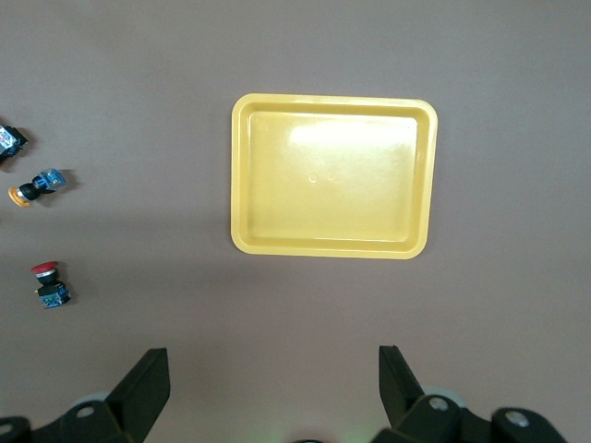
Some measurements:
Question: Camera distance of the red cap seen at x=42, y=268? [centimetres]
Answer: approximately 62.7 centimetres

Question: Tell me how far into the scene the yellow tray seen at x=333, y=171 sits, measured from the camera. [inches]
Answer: approximately 24.3 inches

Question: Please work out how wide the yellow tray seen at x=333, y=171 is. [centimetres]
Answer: approximately 33.1 centimetres

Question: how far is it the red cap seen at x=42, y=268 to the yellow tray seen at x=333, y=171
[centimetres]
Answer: approximately 54.3 centimetres

